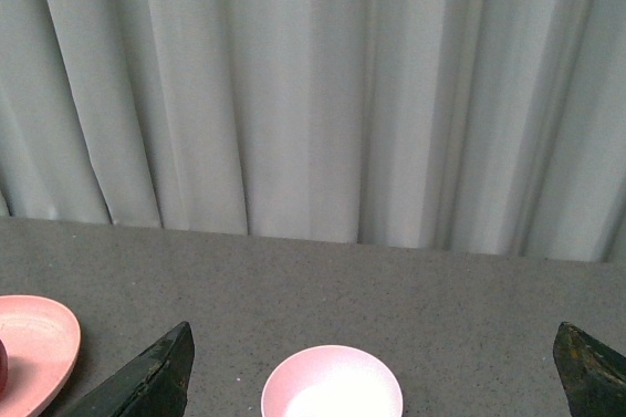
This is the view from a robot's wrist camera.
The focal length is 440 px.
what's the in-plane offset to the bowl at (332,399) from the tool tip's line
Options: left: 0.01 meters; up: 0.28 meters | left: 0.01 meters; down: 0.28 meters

left: 0.01 meters; down: 0.28 meters

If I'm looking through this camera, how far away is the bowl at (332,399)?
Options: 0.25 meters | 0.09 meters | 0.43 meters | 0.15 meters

0.43 meters

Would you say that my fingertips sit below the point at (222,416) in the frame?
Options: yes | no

no

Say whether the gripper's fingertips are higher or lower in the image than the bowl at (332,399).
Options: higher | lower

higher

